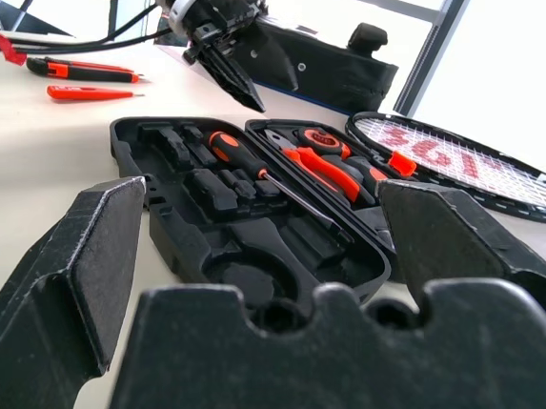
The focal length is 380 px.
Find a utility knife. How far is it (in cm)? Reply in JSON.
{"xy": [79, 70], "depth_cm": 46.8}
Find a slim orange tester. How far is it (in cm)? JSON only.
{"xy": [89, 93], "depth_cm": 42.9}
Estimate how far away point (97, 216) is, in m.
0.070
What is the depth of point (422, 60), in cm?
75.4
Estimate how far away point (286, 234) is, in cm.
26.6
